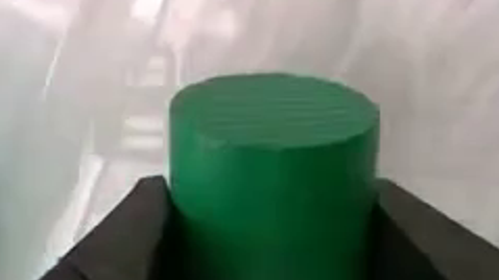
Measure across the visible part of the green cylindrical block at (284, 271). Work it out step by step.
Actual size ≈ 2.4 cm
Edges: (182, 271), (364, 271)
Apparent size = 364 − 182 = 182 px
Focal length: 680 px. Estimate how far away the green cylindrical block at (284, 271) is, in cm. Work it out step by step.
Distance = focal length × actual size ÷ apparent size = 680 × 2.4 ÷ 182 = 9.0 cm
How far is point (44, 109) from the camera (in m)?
0.168
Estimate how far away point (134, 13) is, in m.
0.161
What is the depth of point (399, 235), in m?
0.084
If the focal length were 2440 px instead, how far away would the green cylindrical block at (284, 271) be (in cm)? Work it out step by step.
Distance = focal length × actual size ÷ apparent size = 2440 × 2.4 ÷ 182 = 32.2 cm
